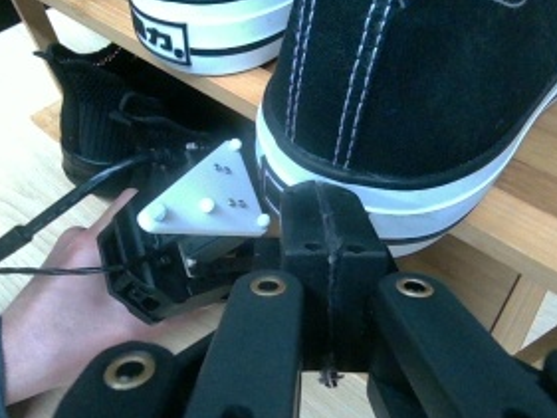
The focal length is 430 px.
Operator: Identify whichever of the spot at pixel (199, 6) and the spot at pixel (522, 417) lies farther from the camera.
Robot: The spot at pixel (199, 6)
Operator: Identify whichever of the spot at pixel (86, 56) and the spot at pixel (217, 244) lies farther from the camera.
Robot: The spot at pixel (86, 56)
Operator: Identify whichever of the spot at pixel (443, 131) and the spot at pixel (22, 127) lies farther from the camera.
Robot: The spot at pixel (22, 127)
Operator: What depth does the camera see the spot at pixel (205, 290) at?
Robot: 0.237 metres
